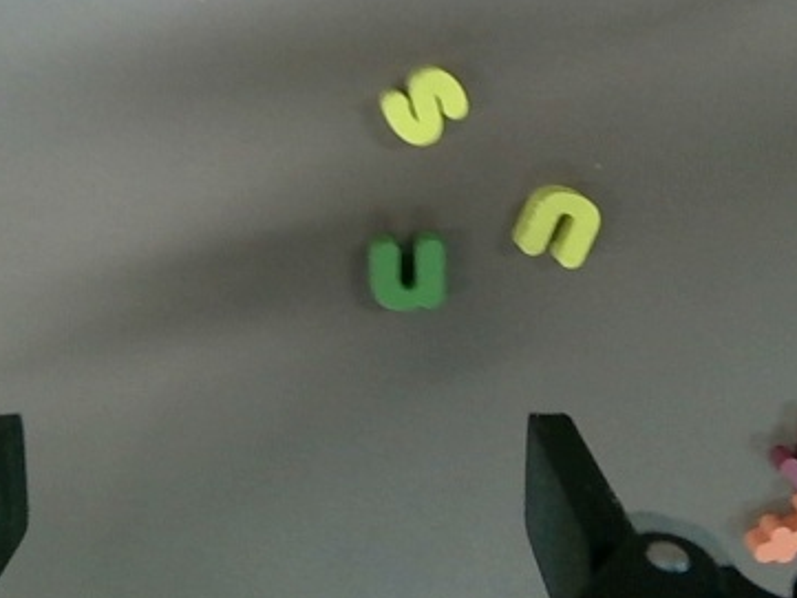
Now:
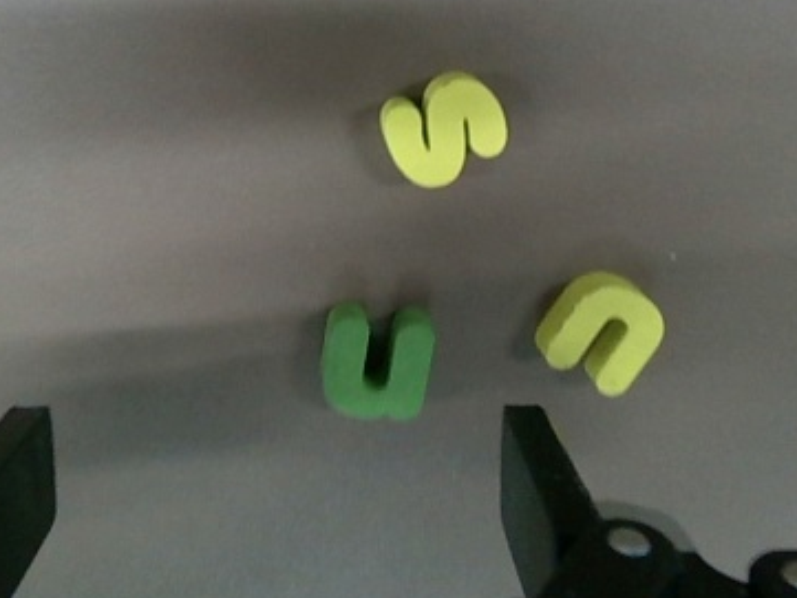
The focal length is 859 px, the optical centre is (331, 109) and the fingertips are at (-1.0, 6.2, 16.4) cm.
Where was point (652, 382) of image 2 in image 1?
[599, 255]
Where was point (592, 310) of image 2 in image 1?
[548, 210]
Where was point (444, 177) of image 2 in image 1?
[431, 137]
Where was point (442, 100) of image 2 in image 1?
[420, 87]
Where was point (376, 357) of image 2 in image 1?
[407, 269]
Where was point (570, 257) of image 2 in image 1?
[527, 176]
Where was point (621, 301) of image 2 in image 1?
[567, 201]
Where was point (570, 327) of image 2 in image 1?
[535, 225]
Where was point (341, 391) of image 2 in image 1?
[386, 294]
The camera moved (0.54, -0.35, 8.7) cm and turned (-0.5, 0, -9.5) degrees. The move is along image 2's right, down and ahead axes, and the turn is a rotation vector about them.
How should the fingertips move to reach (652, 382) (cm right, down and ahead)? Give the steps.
Match in image 1: (599, 255)
Lens distortion: small
With the camera's turn undone = (599, 255) rotated by (0.5, 0, 9.5) degrees = (571, 289)
Shift in y = 289 - 382 = -93 px
Pixels from centre = 289 - 109 = 180 px
Depth = (focal length * move down - pixels from centre * move ahead) / shift = (859 * (-0.35) - 180 * 8.7) / (-93) = (-300.65 - 1566) / (-93) = -1866.65 / (-93) = 20.1 cm
Right of the camera = (x - centre x) * depth / focal length = (652 - 331) * 20.1 / 859 = 7.5 cm
Down from the camera = (y - centre y) * depth / focal length = (382 - 109) * 20.1 / 859 = 6.4 cm
Offset = (right, down, depth) - fingertips = (7.5, 6.4, 20.1) - (-1.0, 6.2, 16.4) = (8.5, 0.2, 3.7) cm
Between the fingers? no
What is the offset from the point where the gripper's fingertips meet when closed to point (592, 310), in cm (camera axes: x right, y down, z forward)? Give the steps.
Match in image 1: (548, 210)
Lens distortion: small
With the camera's turn undone = (548, 210) rotated by (0.5, 0, 9.5) degrees = (529, 237)
Shift in y = 237 - 310 = -73 px
Pixels from centre = 237 - 109 = 128 px
Depth = (focal length * move down - pixels from centre * move ahead) / shift = (859 * (-0.35) - 128 * 8.7) / (-73) = (-300.65 - 1113.6) / (-73) = -1414.25 / (-73) = 19.4 cm
Right of the camera = (x - centre x) * depth / focal length = (592 - 331) * 19.4 / 859 = 5.9 cm
Down from the camera = (y - centre y) * depth / focal length = (310 - 109) * 19.4 / 859 = 4.5 cm
Offset = (right, down, depth) - fingertips = (5.9, 4.5, 19.4) - (-1.0, 6.2, 16.4) = (6.9, -1.7, 3.0) cm
Between the fingers? no
